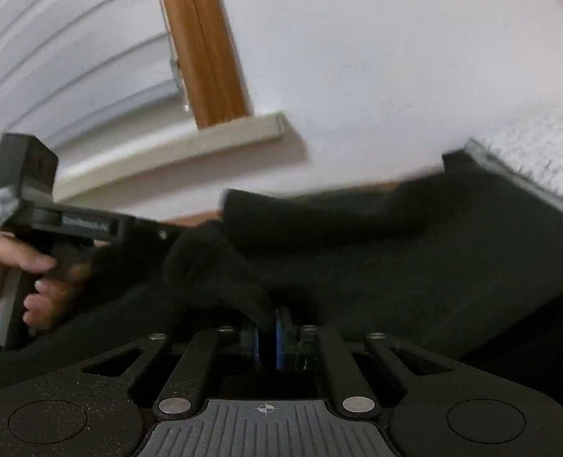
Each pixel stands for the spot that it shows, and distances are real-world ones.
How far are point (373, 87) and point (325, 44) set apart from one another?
93 millimetres

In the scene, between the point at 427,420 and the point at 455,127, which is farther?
the point at 455,127

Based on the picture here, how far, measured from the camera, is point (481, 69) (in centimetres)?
32.8

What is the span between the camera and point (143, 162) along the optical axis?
423 mm

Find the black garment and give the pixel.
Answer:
[407,262]

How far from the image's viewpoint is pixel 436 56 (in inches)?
13.85

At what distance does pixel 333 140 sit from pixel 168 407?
450mm

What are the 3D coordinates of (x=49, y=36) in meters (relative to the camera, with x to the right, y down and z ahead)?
(-0.419, -0.369, 0.380)

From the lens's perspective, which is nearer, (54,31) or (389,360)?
(389,360)

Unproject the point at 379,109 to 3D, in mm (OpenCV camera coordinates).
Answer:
(143, -174, 420)

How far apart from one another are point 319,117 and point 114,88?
335 millimetres

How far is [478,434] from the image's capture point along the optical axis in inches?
1.63

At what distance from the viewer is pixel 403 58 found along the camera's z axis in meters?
0.376

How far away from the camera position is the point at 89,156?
49.1 centimetres

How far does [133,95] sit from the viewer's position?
432mm

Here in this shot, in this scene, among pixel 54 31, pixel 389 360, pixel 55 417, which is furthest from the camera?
pixel 54 31

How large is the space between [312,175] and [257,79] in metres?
0.170

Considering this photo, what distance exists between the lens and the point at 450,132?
0.386 metres
